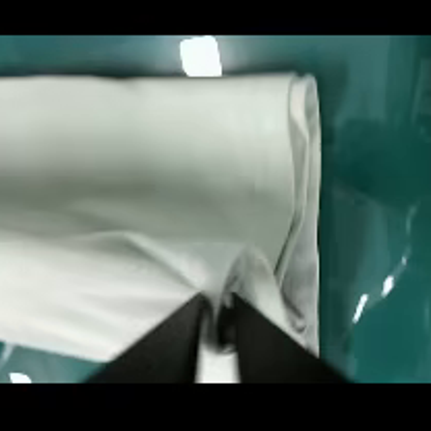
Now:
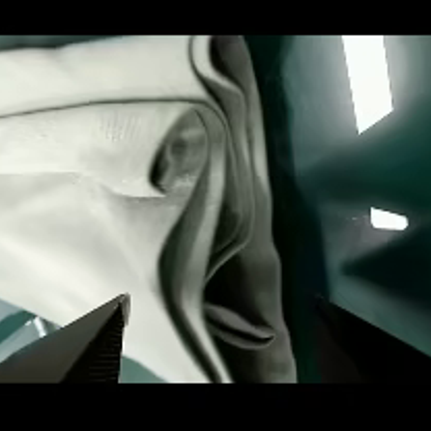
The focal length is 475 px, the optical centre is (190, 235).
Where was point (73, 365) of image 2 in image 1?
on the gripper
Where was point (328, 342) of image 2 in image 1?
on the gripper
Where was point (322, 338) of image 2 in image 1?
on the gripper
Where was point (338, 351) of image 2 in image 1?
on the gripper
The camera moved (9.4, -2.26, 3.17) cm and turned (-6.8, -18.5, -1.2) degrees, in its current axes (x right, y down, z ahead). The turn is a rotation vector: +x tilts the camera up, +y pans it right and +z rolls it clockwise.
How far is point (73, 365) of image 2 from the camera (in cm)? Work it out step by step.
In image 1: it moves with the camera, so can't triangulate
Depth by eye ≈ 11.9 cm
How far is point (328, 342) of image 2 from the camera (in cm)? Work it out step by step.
In image 1: it moves with the camera, so can't triangulate
Depth by eye ≈ 14.1 cm
